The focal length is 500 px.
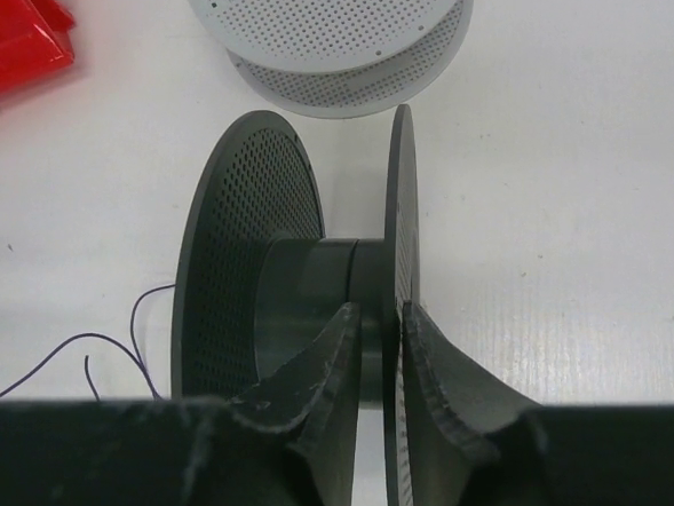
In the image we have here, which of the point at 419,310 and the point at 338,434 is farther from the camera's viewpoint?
the point at 419,310

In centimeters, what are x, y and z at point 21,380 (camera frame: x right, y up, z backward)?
(-22.8, -9.3, -38.0)

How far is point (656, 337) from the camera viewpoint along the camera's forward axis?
0.298 metres

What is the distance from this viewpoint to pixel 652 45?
33.2 cm

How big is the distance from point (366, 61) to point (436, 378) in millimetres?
255

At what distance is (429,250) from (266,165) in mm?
156

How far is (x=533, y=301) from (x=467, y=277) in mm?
46

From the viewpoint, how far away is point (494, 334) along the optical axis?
1.046 feet

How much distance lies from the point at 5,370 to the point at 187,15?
12.00 inches

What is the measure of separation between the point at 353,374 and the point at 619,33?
35.3 cm

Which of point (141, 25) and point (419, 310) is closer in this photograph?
point (419, 310)

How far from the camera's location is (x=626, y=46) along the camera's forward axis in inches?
13.21

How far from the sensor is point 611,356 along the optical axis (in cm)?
30.1

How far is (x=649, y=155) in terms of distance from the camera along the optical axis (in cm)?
31.9

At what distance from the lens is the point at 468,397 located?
0.246 ft

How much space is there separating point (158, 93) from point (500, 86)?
264mm

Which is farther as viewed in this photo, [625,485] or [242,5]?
[242,5]

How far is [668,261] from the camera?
304 millimetres

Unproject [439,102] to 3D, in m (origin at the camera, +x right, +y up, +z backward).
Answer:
(0.076, 0.110, -0.355)

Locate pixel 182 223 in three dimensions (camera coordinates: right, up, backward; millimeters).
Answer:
(-113, 22, -378)

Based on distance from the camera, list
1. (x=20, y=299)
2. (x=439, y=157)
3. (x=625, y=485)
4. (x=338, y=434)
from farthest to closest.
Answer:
(x=20, y=299)
(x=439, y=157)
(x=338, y=434)
(x=625, y=485)

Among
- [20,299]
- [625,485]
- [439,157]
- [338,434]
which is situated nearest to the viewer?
[625,485]

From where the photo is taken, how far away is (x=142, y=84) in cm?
40.7
